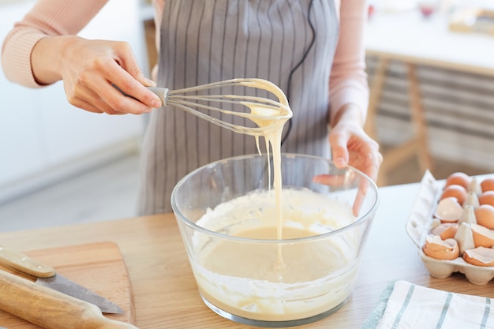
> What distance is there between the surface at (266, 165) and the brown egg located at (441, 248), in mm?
277 millimeters
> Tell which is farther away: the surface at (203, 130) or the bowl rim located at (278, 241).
The surface at (203, 130)
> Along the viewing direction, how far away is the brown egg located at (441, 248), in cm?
117.2 centimeters
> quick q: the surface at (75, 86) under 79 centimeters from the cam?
No
